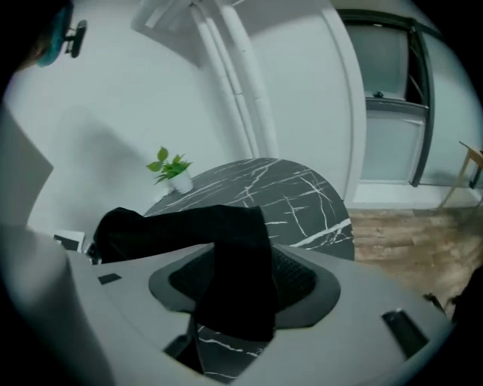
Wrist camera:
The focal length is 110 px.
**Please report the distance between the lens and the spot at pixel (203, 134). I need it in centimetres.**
81.6 centimetres

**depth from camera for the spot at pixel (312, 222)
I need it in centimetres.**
18.9 centimetres

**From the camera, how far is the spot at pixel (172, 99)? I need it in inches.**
22.4 inches

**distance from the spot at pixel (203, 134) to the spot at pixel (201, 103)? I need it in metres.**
0.280 metres

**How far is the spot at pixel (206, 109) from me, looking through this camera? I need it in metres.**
0.804 metres

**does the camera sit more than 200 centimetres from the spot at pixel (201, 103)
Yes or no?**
No

